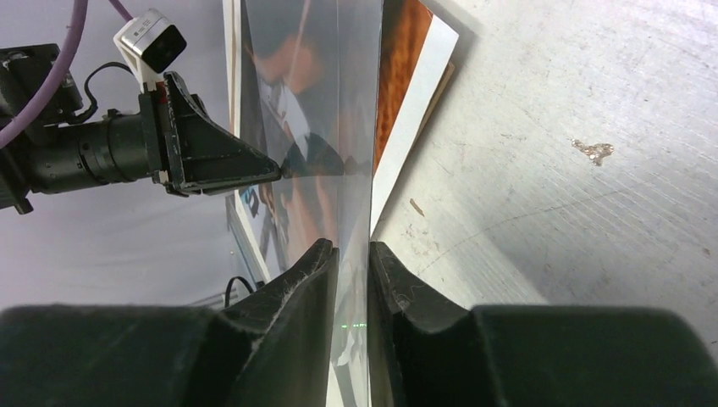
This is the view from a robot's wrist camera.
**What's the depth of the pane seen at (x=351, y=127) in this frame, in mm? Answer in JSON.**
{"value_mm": 215}

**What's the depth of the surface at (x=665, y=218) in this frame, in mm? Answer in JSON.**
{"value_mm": 95}

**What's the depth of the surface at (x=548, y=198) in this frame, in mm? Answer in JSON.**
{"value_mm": 122}

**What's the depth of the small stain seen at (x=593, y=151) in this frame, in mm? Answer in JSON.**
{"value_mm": 106}

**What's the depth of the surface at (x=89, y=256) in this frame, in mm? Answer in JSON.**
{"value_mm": 613}

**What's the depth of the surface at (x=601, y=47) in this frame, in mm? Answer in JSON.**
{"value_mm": 99}

